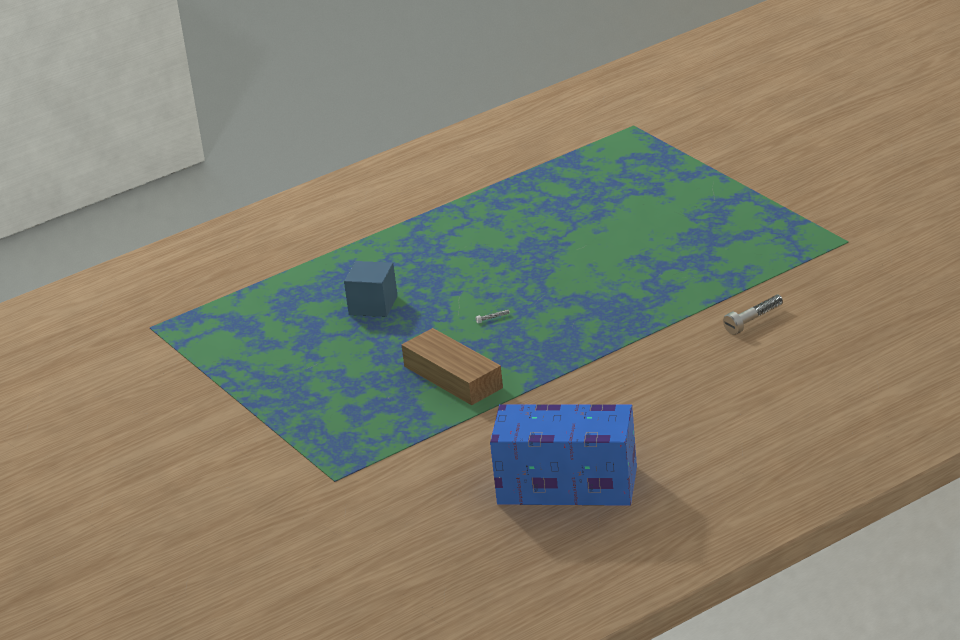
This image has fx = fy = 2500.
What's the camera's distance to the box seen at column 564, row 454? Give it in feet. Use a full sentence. The camera depth at the box seen at column 564, row 454 is 7.5 feet.
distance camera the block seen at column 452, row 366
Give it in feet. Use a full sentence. The block seen at column 452, row 366 sits 8.2 feet from the camera.
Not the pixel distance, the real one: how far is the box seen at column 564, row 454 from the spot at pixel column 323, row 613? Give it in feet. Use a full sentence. The actual distance between the box seen at column 564, row 454 and the spot at pixel column 323, row 613 is close to 0.9 feet.
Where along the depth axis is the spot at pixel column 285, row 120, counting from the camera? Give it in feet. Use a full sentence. From the viewpoint of this photo, the spot at pixel column 285, row 120 is 16.6 feet away.
